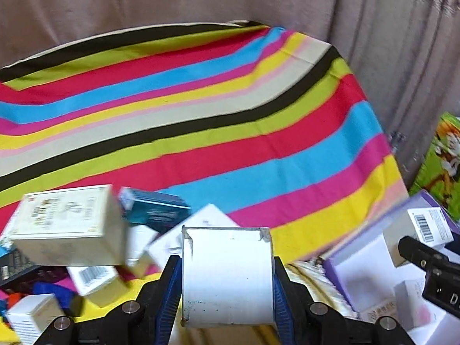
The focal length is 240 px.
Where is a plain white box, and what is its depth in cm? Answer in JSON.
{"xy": [226, 276], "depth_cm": 10.3}
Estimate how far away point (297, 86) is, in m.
0.437
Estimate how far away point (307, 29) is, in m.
0.478
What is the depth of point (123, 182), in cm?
30.7
